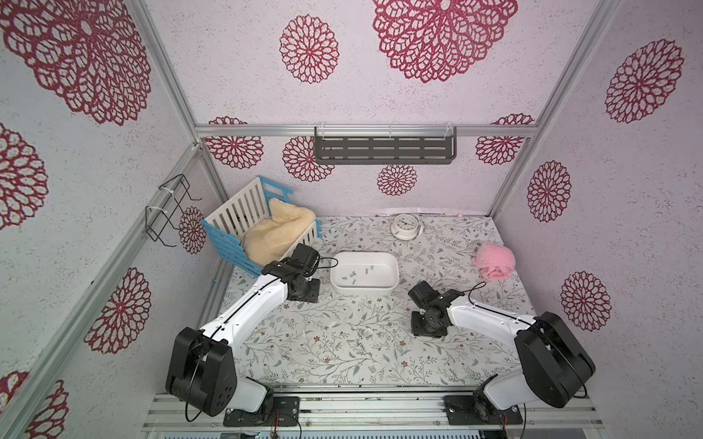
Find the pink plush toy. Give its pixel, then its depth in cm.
(495, 262), 96.8 cm
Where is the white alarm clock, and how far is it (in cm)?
(405, 226), 115.1 cm
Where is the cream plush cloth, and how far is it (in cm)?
(288, 221), 111.7 cm
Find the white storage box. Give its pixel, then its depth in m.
(354, 270), 1.053 m
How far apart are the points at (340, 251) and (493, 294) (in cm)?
59.5
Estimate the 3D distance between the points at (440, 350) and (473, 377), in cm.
11.6
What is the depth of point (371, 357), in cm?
85.1
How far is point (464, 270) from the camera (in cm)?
105.6
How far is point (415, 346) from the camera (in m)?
0.874
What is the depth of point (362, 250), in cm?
112.5
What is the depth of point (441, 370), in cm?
82.5
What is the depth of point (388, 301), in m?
0.975
